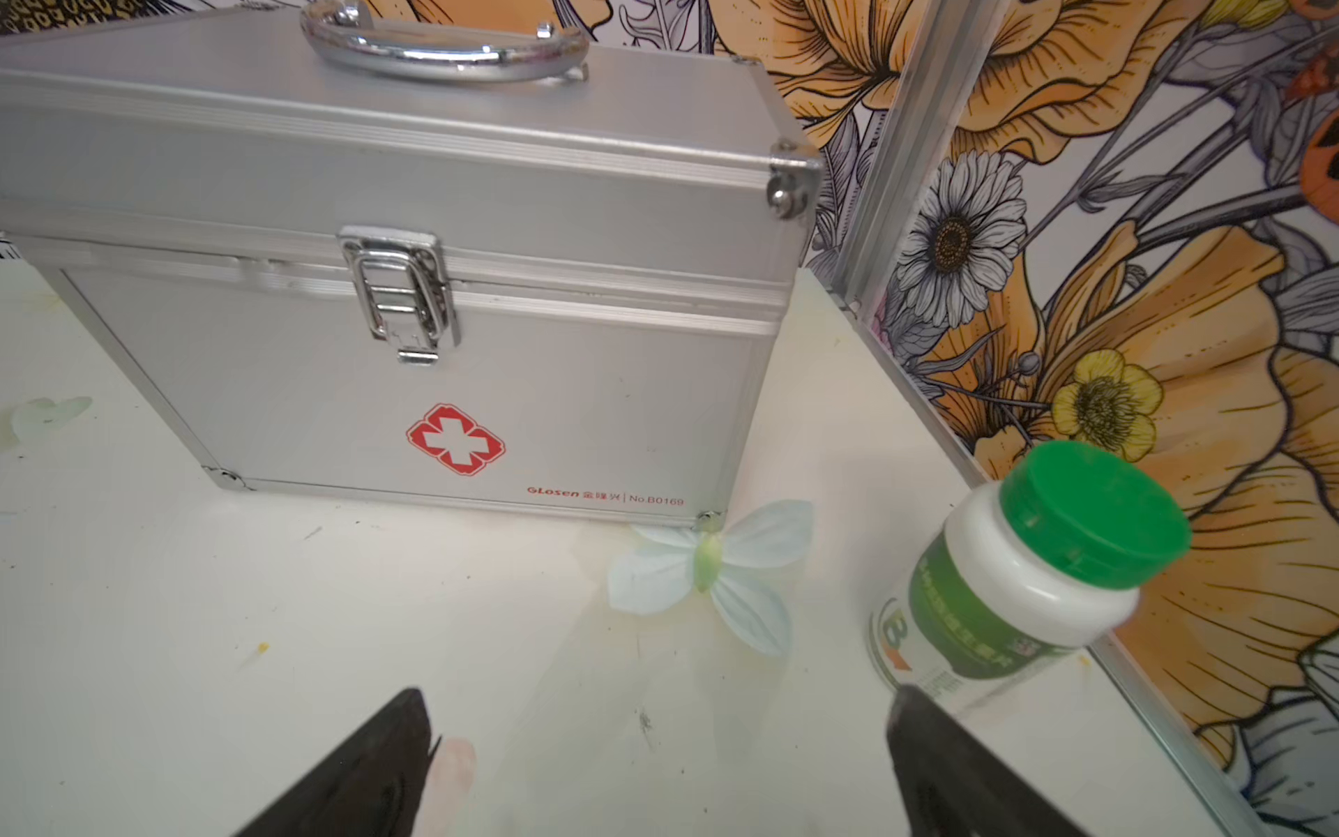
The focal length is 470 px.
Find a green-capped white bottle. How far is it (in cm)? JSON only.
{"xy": [1028, 579], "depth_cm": 13.7}
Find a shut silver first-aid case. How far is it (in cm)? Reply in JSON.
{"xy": [406, 290], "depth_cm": 15.4}
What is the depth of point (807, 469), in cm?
27.5
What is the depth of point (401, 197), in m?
0.140
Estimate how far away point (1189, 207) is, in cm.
23.4
